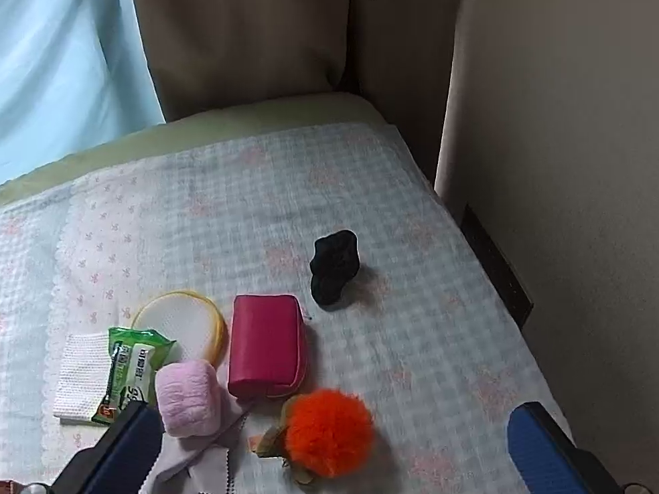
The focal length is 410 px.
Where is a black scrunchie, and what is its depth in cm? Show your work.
Pixel: (335, 268)
Edges: (334, 232), (336, 303)
Span in the image = sqrt((336 - 334)^2 + (303 - 232)^2) = 71 px
Physical span: about 7.6 cm
Distance from the camera = focal length * physical span / span in the image = 410 * 7.6 / 71 = 43.9 cm
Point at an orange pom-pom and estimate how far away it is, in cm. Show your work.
Pixel: (328, 434)
Edges: (284, 432), (376, 435)
Span in the image = sqrt((376 - 284)^2 + (435 - 432)^2) = 92 px
Physical span: about 7.4 cm
Distance from the camera = focal length * physical span / span in the image = 410 * 7.4 / 92 = 33.0 cm
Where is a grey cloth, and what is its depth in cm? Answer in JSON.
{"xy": [198, 467], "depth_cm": 33.9}
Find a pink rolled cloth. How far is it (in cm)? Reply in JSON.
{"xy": [187, 397], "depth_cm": 33.6}
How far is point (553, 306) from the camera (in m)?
0.572
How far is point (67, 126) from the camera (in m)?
0.809
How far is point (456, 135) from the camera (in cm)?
74.3
